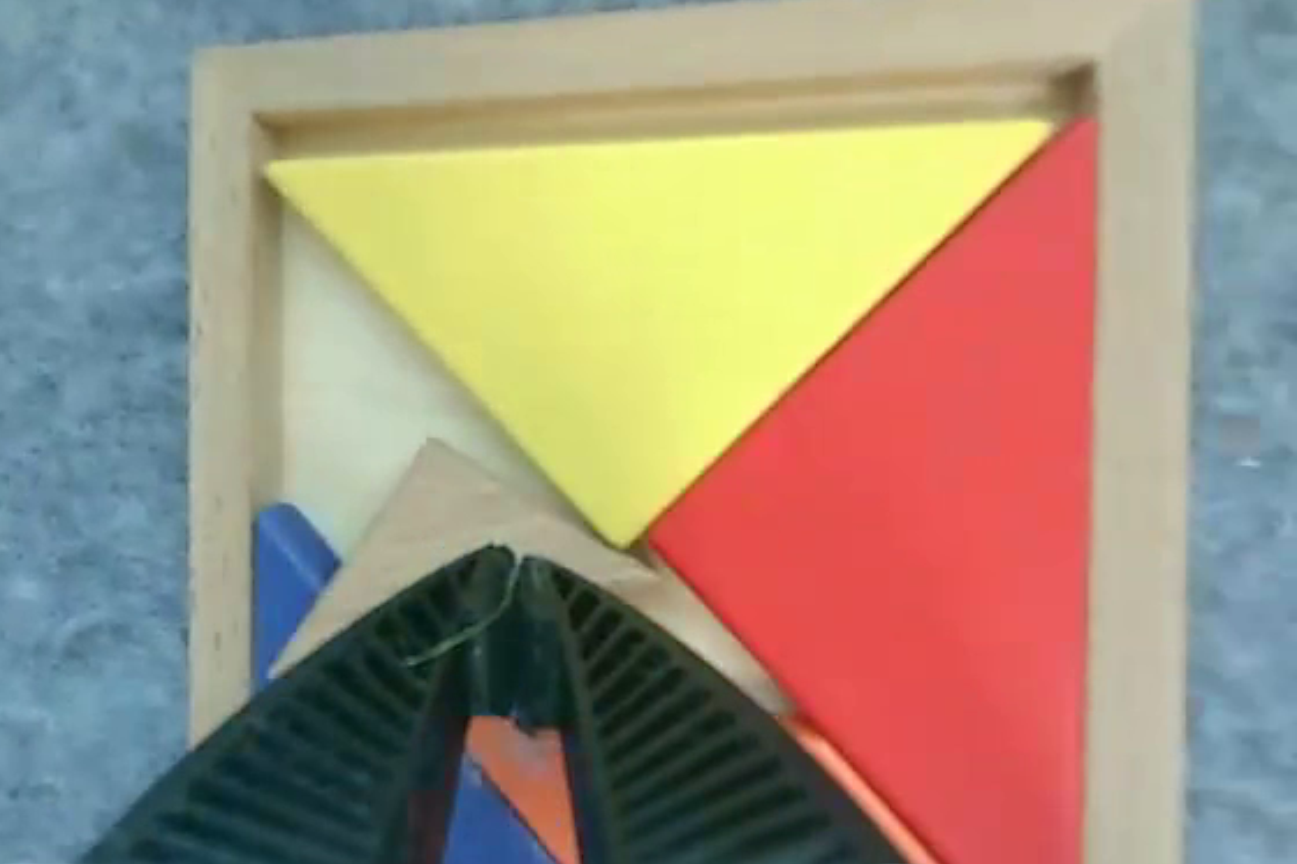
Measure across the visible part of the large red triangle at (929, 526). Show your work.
True span ~ 4.7 cm
Edge pixels: (659, 522), (1089, 529)
Apparent span = sqrt((1089 - 659)**2 + (529 - 522)**2) = 430 px
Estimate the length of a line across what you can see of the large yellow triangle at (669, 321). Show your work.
True span ~ 4.2 cm
Edge pixels: (659, 140), (679, 494)
Apparent span = sqrt((679 - 659)**2 + (494 - 140)**2) = 355 px
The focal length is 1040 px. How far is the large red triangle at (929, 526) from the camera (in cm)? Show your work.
Depth = focal length * true span / apparent span = 1040 * 4.7 / 430 = 11.4 cm
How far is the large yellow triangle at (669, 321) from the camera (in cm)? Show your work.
Depth = focal length * true span / apparent span = 1040 * 4.2 / 355 = 12.3 cm
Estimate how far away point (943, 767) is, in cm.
11.7
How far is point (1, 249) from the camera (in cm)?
15.8
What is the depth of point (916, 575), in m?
0.12
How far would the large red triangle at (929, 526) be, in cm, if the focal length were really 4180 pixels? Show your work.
Depth = focal length * true span / apparent span = 4180 * 4.7 / 430 = 45.7 cm
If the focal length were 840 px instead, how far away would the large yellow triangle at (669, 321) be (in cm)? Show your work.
Depth = focal length * true span / apparent span = 840 * 4.2 / 355 = 9.9 cm
